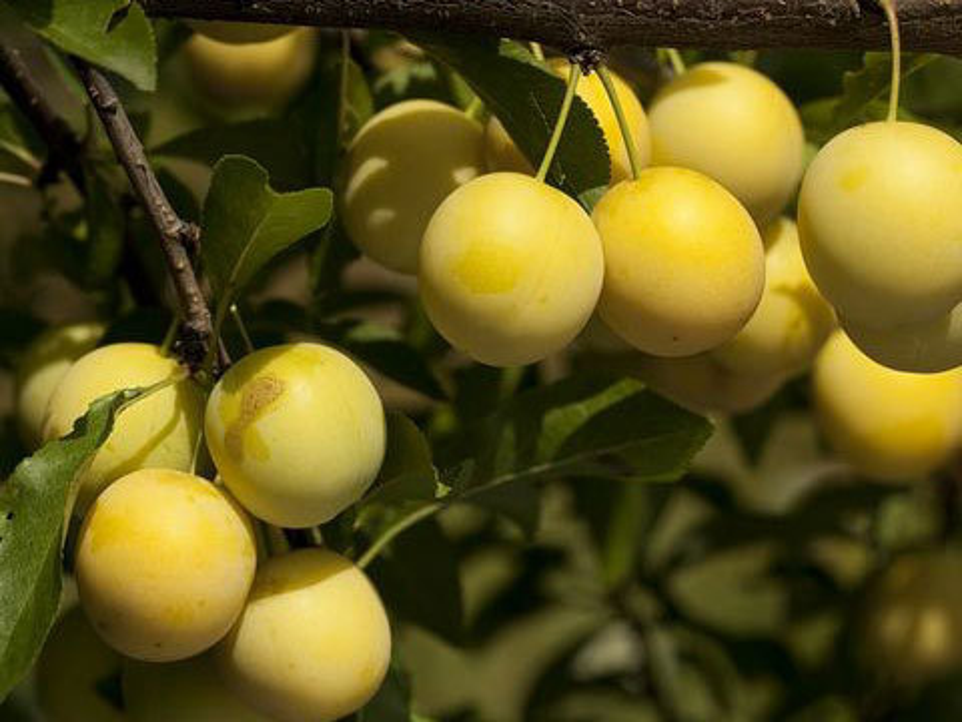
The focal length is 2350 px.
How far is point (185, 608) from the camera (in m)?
0.34
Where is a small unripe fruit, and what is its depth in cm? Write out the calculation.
Position in the image: (510, 269)
Opposite edges: (508, 366), (512, 173)
Apparent span = √((512 - 508)² + (366 - 173)²) = 193 px
Real span ≈ 2.8 cm
Depth = focal length × real span / apparent span = 2350 × 2.8 / 193 = 34.1 cm
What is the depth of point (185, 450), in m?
0.36
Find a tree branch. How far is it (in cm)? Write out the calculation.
Position in the image: (155, 211)
Opposite edges: (75, 59), (203, 359)
Apparent span = √((203 - 75)² + (359 - 59)²) = 326 px
Real span ≈ 5.0 cm
Depth = focal length × real span / apparent span = 2350 × 5.0 / 326 = 36.0 cm
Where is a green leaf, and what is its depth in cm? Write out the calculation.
Position in the image: (588, 434)
Opposite edges: (477, 442), (710, 428)
Apparent span = √((710 - 477)² + (442 - 428)²) = 233 px
Real span ≈ 4.1 cm
Depth = focal length × real span / apparent span = 2350 × 4.1 / 233 = 41.4 cm
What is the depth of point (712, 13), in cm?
36.0
